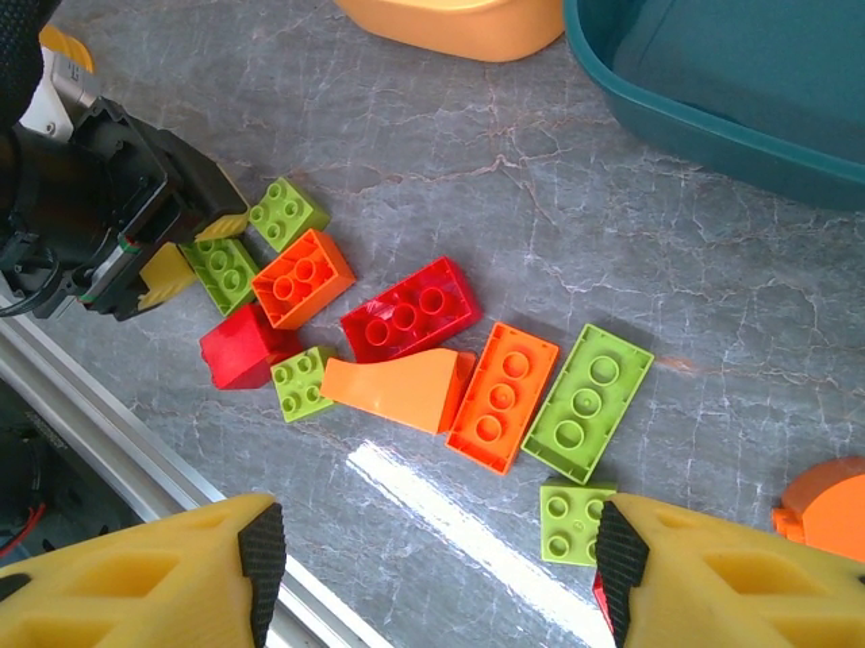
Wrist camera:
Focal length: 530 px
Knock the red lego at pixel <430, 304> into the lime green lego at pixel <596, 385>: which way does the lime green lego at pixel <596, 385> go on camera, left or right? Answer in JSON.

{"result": "right"}

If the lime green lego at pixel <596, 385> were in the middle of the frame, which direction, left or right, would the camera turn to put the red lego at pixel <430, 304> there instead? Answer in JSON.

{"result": "left"}

